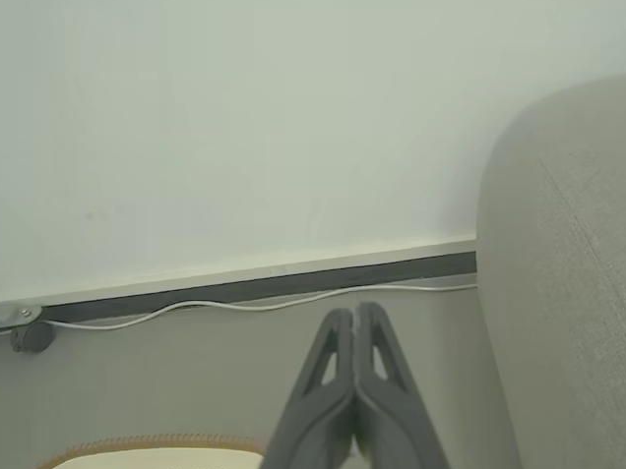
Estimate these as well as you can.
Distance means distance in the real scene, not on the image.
How distant is the point at (x=32, y=185) from the point at (x=130, y=253)?
17.0 cm

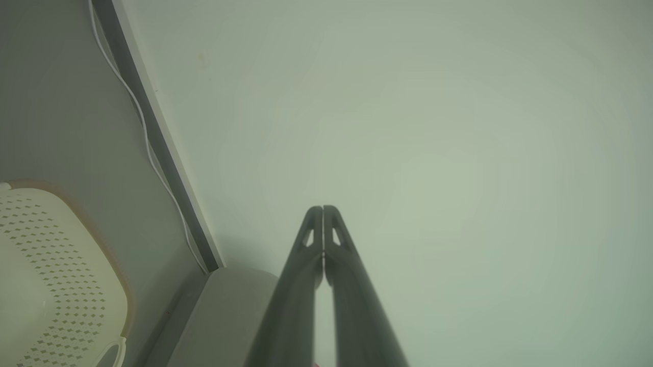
How distant is the point at (x=122, y=43) from the point at (x=457, y=72)?
76.2 cm

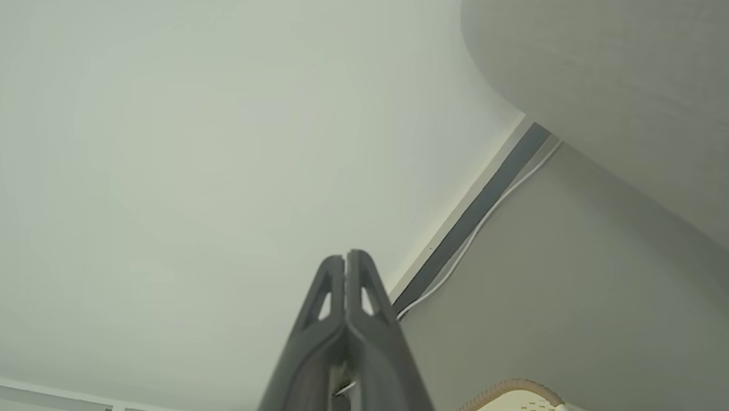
How distant is the point at (x=639, y=248) from the point at (x=646, y=259)?
1.7 cm

